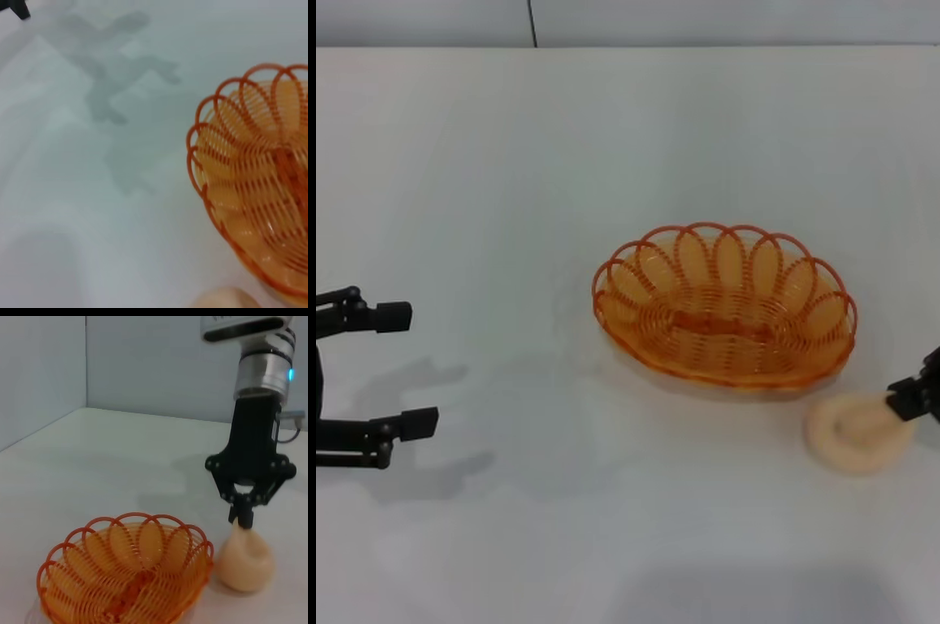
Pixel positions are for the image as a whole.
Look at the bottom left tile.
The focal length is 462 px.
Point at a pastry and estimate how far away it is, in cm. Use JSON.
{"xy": [245, 562], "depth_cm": 42.3}
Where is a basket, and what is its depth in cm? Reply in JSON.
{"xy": [125, 572], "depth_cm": 43.1}
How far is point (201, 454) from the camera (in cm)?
79.0
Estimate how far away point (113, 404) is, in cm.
102.3
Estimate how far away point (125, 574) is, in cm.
42.8
